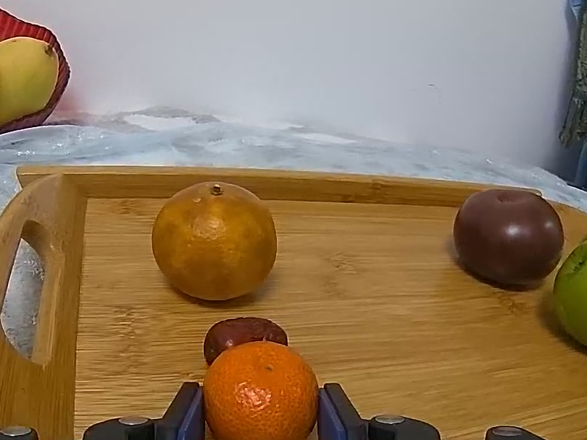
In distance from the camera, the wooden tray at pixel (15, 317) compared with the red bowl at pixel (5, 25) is closer.
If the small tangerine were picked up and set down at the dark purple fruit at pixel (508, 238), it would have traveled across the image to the right.
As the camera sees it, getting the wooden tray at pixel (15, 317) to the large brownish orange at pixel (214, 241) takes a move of 0.08 m to the right, 0.03 m up and 0.01 m forward.
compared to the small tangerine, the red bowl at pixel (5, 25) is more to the left in this shot.
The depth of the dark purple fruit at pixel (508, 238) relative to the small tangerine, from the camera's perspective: farther.
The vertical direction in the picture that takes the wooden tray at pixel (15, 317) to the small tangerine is down.
